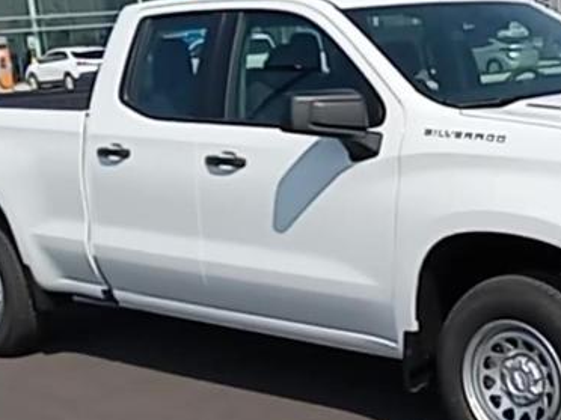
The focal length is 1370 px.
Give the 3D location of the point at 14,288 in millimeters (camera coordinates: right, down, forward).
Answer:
(-1507, 455, 8075)

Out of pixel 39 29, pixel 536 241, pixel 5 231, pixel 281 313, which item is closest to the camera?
pixel 536 241

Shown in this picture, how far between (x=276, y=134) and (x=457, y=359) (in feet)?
4.60

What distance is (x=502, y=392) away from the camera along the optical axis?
18.0 ft

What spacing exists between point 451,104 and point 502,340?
3.40 ft

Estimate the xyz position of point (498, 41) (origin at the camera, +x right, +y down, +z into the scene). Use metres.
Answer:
(1.02, -0.80, 6.41)

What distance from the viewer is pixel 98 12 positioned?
67000mm

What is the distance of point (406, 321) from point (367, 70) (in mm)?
1111

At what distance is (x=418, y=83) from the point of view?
5896 mm

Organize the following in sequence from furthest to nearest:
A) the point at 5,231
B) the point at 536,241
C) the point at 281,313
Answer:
the point at 5,231 > the point at 281,313 > the point at 536,241

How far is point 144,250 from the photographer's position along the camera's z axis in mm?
7020

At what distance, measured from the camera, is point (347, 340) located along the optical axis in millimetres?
6134

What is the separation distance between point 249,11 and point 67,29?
196ft

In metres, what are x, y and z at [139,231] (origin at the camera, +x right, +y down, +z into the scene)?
(-0.70, 0.11, 7.04)

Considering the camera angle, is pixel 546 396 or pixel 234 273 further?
pixel 234 273

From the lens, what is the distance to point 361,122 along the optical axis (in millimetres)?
5721

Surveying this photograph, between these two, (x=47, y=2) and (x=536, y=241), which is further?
(x=47, y=2)

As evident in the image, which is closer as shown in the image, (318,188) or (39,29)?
(318,188)

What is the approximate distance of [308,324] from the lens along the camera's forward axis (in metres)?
6.28

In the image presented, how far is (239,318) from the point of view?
262 inches

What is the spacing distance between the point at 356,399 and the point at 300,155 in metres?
1.39

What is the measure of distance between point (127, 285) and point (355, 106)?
2090mm

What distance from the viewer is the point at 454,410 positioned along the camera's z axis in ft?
18.5
